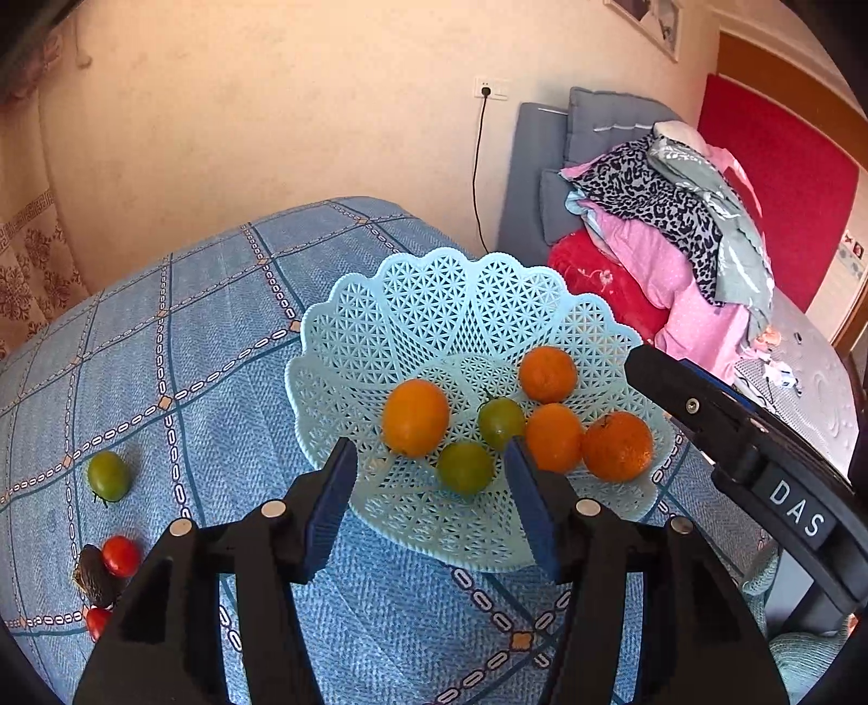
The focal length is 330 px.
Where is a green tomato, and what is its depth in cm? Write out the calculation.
Position in the image: (465, 466)
Endpoints: (436, 468), (493, 468)
Size in the image = 493 - 436 = 57 px
Physical size ≈ 2.9 cm
Depth = focal length × physical size / size in the image = 330 × 2.9 / 57 = 16.8 cm
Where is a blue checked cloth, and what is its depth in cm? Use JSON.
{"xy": [164, 370], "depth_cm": 21.2}
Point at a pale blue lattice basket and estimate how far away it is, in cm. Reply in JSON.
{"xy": [438, 316], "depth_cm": 24.7}
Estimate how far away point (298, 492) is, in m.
0.08
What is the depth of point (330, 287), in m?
0.28
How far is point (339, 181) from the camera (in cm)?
96.8
